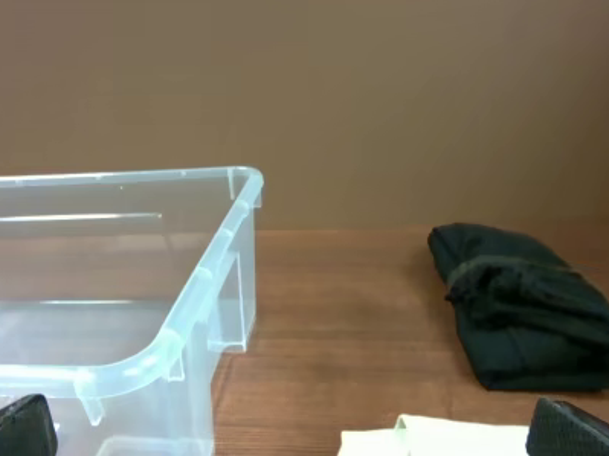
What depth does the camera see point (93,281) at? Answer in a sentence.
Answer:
From the lens, point (93,281) is about 19.2 in away.
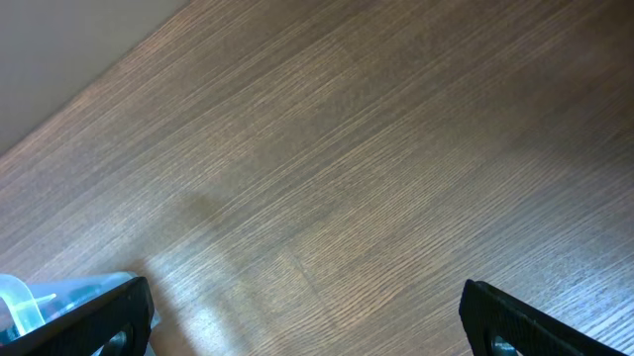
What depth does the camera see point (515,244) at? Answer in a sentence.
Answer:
From the lens, point (515,244) is about 11.9 in away.
